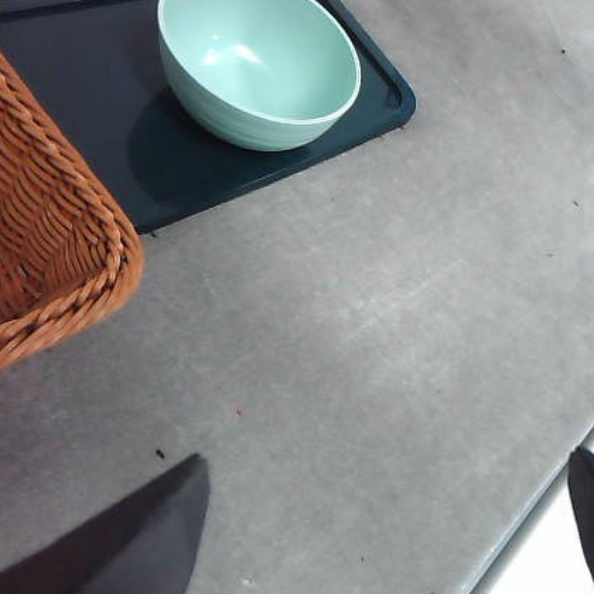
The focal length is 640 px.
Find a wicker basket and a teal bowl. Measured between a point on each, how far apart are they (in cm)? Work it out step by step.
Wicker basket: at (33, 249), depth ≈ 30.1 cm
Teal bowl: at (262, 67), depth ≈ 43.3 cm
Gap in the image plane ≈ 15.8 cm
Depth gap = 43.3 - 30.1 = 13.2 cm
Straight-line distance = sqrt(gap in the image plane^2 + depth gap^2) = sqrt(15.8^2 + 13.2^2) = 20.6 cm
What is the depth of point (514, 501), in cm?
38.5
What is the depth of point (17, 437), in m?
0.28
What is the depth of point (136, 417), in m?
0.31
